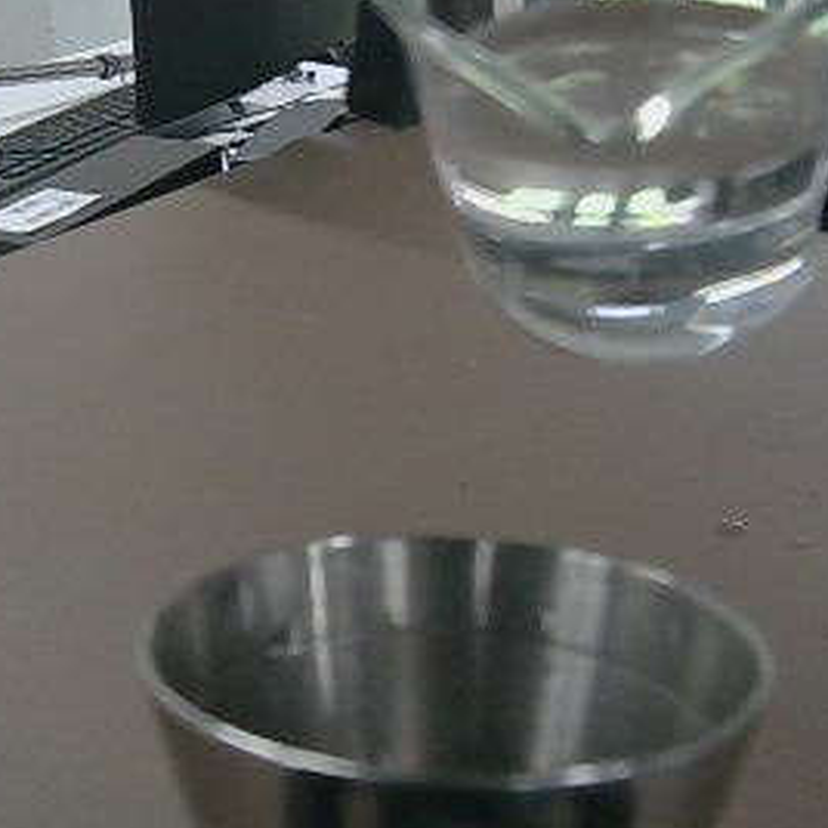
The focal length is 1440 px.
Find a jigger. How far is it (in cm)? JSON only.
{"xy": [458, 752], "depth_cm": 13.8}
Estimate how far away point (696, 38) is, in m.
0.142
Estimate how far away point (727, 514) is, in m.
0.516
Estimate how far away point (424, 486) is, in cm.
54.4
